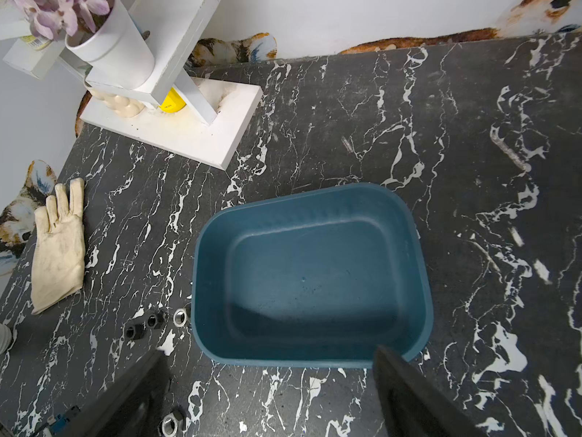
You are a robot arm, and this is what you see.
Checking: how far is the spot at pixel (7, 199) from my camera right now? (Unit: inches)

The camera is 20.5 in from the spot at pixel (7, 199).

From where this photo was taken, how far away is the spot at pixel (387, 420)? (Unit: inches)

Close to 3.6 in.

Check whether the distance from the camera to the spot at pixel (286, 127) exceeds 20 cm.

yep

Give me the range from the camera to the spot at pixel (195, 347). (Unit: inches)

Around 12.9 in.

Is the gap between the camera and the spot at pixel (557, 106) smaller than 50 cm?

yep

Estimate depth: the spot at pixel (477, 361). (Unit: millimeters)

I'd say 249 mm.

